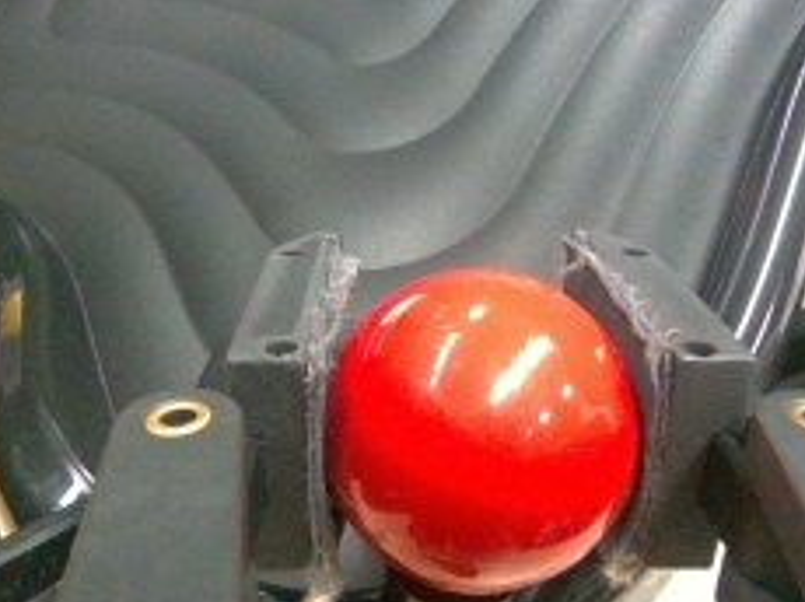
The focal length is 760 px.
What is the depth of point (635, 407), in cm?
8.1
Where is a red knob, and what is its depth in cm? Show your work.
Location: (484, 425)
Opposite edges: (335, 442), (639, 419)
Span in the image = √((639 − 335)² + (442 − 419)²) = 305 px
Physical span ≈ 3.2 cm
Depth = focal length × physical span / span in the image = 760 × 3.2 / 305 = 8.0 cm
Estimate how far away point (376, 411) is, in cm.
7.7
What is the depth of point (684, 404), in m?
0.08
